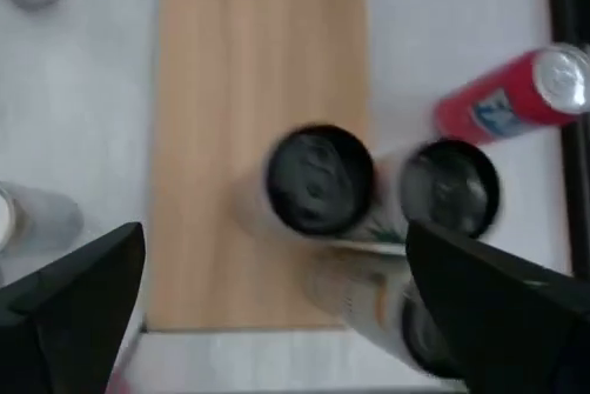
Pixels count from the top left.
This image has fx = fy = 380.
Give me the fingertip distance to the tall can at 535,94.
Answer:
0.295 meters
